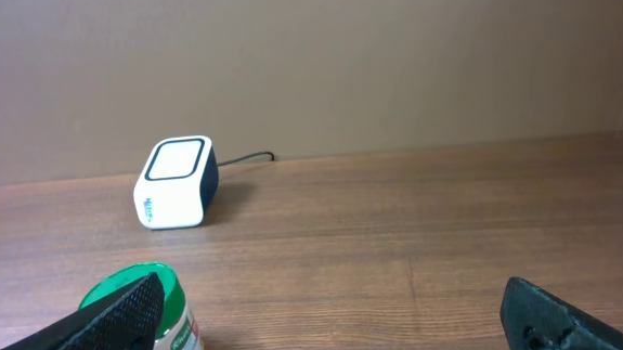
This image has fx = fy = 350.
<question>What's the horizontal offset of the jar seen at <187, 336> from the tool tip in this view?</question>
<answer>My estimate is 108 millimeters left.</answer>
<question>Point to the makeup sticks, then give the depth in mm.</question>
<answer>I can't tell, because I don't see any makeup sticks.</answer>
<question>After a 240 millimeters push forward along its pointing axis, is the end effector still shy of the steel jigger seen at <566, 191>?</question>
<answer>This image doesn't seem to have a steel jigger in it.</answer>
